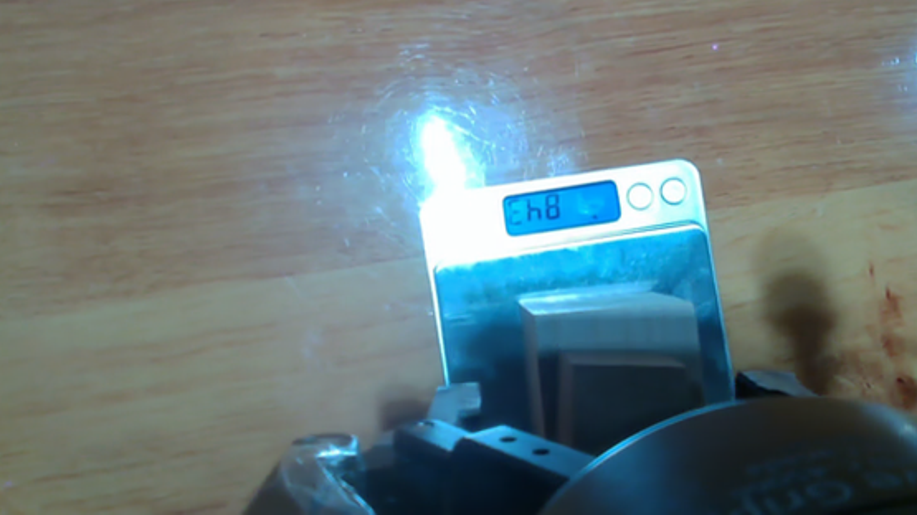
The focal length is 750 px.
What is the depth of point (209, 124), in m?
0.290
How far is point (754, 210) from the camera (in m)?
0.291
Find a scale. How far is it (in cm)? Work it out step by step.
Location: (572, 261)
Opposite edges: (438, 325), (715, 281)
Span in the image = sqrt((715 - 438)^2 + (325 - 281)^2) = 280 px
Actual span: about 10.3 cm
Depth = focal length * actual span / span in the image = 750 * 10.3 / 280 = 27.6 cm
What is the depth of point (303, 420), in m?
0.286
